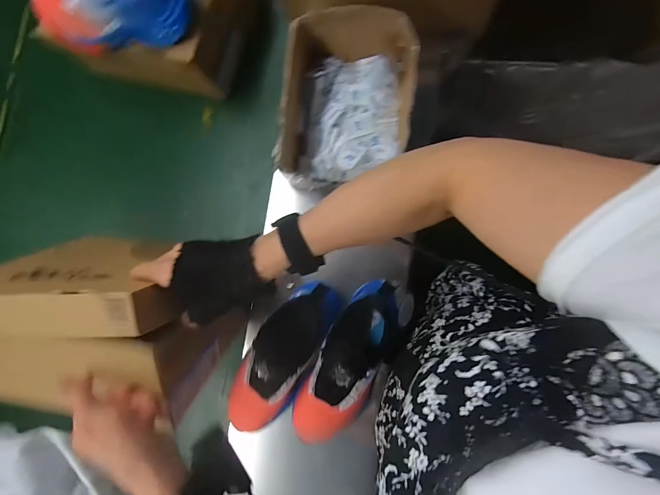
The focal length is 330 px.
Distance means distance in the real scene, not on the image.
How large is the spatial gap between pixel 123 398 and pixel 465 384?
0.312 meters

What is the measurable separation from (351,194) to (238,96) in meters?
0.491

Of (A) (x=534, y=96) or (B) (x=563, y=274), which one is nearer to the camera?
(B) (x=563, y=274)

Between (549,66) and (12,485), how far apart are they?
1107 millimetres

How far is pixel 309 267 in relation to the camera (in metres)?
0.323

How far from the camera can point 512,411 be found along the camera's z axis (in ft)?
0.568

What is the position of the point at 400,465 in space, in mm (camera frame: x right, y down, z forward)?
(48, 148, 224)

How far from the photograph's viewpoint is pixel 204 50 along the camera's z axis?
0.511 m

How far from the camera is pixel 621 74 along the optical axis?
0.598m

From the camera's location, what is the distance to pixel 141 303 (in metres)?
0.292

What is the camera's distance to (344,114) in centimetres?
51.6

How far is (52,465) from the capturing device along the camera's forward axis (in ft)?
1.510

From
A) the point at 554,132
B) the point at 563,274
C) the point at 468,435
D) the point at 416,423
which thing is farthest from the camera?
the point at 554,132

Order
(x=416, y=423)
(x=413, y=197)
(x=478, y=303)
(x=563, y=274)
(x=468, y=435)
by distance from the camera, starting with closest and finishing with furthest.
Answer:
(x=563, y=274)
(x=468, y=435)
(x=416, y=423)
(x=413, y=197)
(x=478, y=303)

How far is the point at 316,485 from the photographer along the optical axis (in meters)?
0.503

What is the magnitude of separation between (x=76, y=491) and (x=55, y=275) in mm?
343

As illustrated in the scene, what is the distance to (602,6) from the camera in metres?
1.482

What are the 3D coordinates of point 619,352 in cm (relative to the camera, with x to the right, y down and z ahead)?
(10.9, 4.0, 12.9)

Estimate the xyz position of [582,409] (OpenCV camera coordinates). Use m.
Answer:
(0.108, 0.070, 0.146)

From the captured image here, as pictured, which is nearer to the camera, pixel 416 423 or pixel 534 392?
pixel 534 392

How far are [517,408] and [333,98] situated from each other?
0.480 meters

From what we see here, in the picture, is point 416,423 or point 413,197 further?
point 413,197

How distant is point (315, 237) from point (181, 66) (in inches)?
16.03
